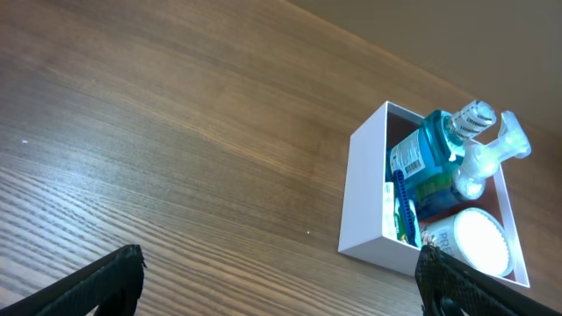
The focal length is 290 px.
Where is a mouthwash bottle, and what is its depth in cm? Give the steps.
Pixel: (428, 154)
Edges: (405, 175), (485, 102)
Apparent size = sqrt((485 - 405)**2 + (175 - 102)**2) = 108 px
True size ~ 12.0 cm
Depth = focal length * true size / apparent size = 290 * 12.0 / 108 = 32.2 cm
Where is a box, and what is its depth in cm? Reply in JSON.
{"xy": [399, 123], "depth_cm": 41.0}
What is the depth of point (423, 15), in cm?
53.2
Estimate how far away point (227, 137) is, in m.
0.383
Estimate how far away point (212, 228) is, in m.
0.322
